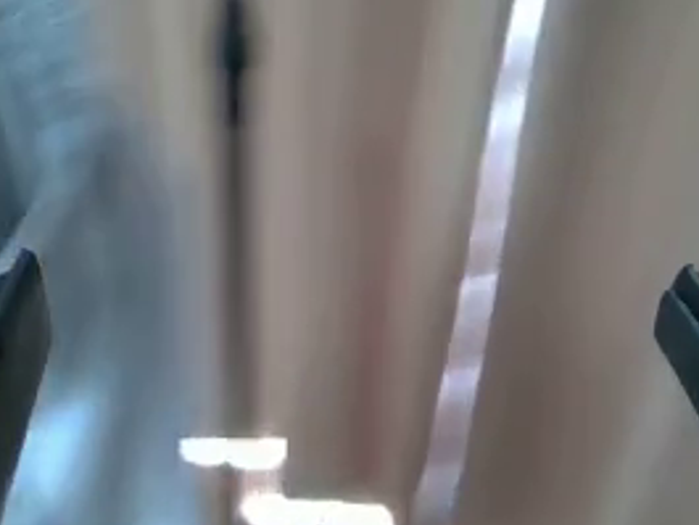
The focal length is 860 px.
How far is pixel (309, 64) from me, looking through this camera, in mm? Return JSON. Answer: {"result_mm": 808}
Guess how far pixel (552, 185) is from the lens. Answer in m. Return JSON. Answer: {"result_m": 0.720}
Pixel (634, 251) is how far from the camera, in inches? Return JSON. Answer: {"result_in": 27.8}
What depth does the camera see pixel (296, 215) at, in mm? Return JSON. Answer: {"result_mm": 924}
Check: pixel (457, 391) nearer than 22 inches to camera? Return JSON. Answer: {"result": false}
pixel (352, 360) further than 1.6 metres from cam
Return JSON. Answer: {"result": false}
